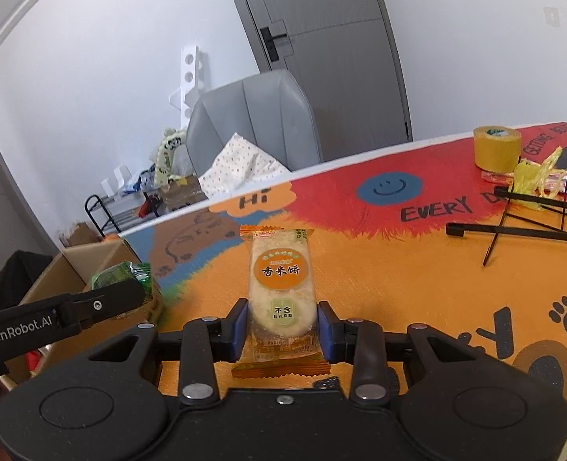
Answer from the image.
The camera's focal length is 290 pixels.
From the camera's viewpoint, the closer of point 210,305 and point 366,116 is point 210,305.
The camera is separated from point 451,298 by 22.4 cm.
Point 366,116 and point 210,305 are 183.0 cm apart.
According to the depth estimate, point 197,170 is 102.5 cm from the camera.
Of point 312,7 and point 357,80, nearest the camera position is point 312,7.
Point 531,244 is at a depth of 22.8 cm.
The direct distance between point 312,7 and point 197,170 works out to 129.2 cm.
